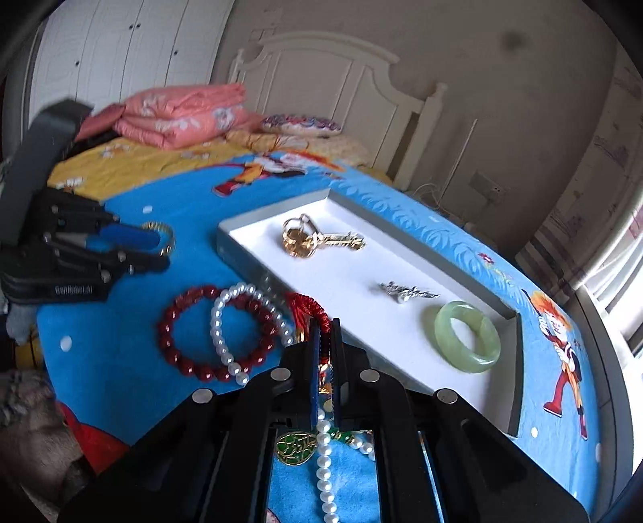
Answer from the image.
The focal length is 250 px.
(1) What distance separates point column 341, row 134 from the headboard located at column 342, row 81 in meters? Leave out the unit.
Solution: 0.336
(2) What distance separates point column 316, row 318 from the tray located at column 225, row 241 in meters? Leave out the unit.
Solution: 0.112
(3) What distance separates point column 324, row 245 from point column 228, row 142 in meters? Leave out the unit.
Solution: 1.024
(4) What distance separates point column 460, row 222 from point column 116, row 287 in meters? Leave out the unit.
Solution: 1.133
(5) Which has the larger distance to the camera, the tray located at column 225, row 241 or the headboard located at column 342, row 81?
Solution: headboard
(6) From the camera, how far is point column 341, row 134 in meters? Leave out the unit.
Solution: 1.088
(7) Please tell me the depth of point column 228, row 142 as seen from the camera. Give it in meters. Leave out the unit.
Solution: 0.990
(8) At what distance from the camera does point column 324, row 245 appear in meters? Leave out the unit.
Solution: 0.252
